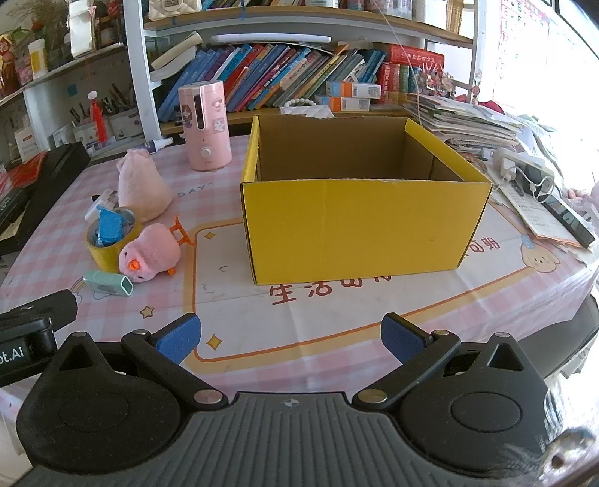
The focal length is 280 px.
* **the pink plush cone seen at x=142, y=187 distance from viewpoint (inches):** 13.6
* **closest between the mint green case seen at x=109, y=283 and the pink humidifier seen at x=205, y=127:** mint green case
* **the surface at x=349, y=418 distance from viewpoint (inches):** 1.9
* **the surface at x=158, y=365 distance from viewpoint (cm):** 6.8
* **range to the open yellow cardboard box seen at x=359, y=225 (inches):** 9.9
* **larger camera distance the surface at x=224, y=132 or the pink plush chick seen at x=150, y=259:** surface at x=224, y=132
